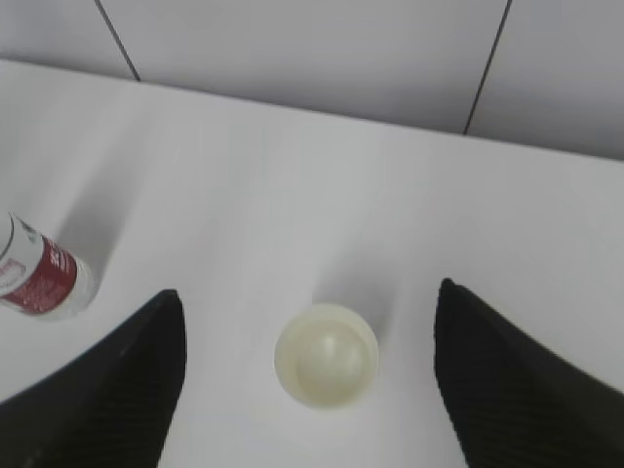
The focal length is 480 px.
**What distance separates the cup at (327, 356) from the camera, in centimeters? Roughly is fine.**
36 centimeters

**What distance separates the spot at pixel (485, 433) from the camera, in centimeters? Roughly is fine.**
9 centimeters

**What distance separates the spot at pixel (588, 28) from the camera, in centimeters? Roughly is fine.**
42 centimeters

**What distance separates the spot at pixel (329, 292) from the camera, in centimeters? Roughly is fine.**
44 centimeters

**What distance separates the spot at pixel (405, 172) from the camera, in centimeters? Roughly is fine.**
50 centimeters

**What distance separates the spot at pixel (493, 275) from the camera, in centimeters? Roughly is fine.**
44 centimeters

